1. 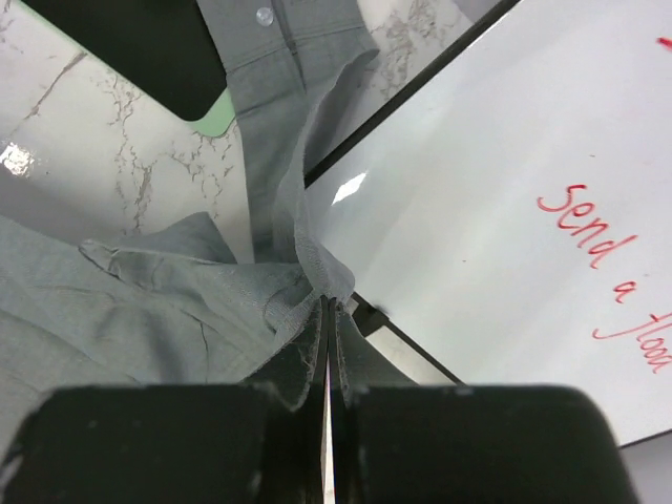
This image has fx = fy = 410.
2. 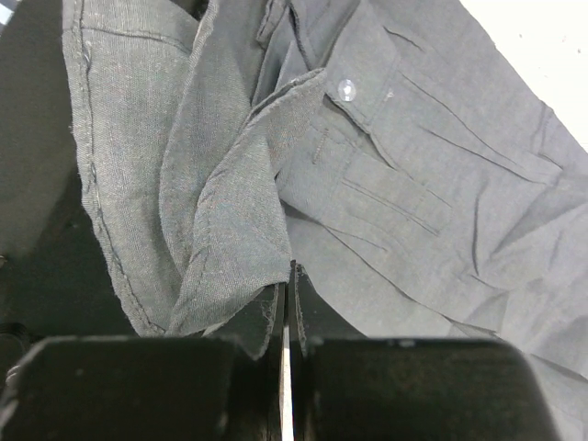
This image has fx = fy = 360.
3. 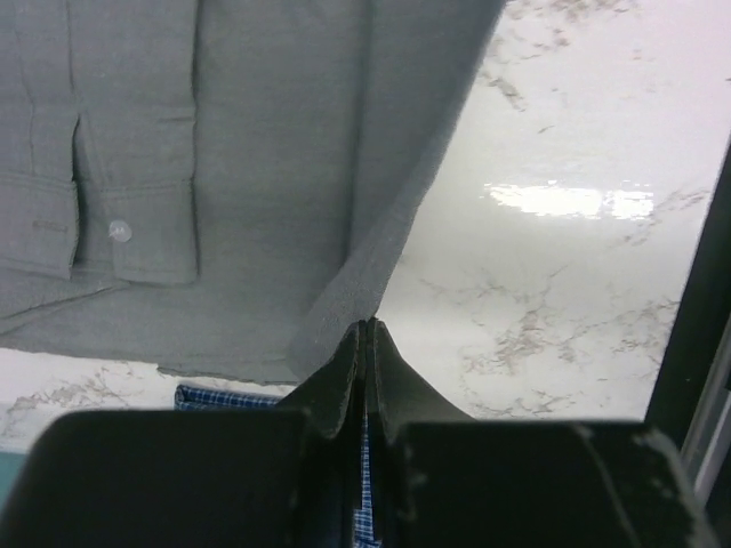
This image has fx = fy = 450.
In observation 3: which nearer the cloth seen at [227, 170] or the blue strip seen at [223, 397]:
The cloth.
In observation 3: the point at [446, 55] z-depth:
19.4 centimetres.
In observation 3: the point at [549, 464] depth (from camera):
3.1 centimetres.
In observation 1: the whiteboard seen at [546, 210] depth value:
25.6 centimetres.
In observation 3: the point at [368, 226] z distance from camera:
22.5 centimetres.
